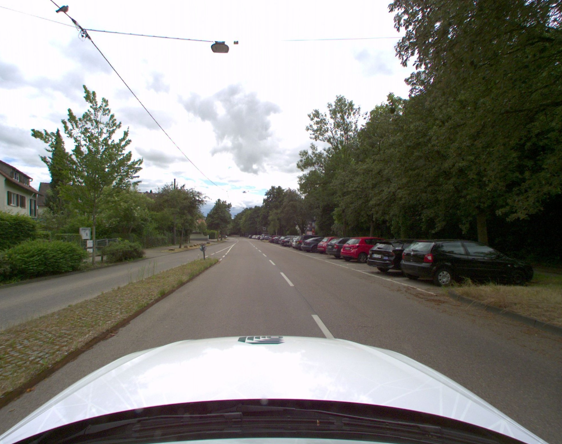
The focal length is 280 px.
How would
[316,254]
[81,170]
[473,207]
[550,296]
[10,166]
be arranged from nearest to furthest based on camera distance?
[550,296]
[473,207]
[81,170]
[316,254]
[10,166]

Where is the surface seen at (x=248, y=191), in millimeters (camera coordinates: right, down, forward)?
(-4589, -4094, 37405)

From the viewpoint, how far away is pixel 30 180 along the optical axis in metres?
34.0

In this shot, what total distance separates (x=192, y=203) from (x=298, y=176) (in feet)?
39.1

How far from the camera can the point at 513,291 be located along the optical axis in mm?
6679

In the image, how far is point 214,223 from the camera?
6183 centimetres

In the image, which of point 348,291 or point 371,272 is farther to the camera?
point 371,272

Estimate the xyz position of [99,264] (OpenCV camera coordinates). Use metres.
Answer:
(-9.52, 2.17, 13.54)

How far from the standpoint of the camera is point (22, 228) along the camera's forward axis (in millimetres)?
12350

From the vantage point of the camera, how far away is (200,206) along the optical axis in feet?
100

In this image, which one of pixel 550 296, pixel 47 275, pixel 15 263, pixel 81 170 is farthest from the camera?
pixel 81 170

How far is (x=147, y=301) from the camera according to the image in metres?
5.65

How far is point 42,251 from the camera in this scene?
29.5 feet

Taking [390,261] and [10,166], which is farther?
[10,166]

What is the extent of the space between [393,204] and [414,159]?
4.45 meters

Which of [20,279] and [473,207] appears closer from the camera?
[20,279]

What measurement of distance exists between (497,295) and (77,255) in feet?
46.0

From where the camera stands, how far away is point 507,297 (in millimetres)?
6097

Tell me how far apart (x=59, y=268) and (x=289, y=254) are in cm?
1524

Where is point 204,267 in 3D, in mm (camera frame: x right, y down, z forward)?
(-3325, 1940, 11520)

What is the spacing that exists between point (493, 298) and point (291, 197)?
147ft

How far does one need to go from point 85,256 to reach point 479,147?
14122mm

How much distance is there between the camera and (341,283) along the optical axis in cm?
893
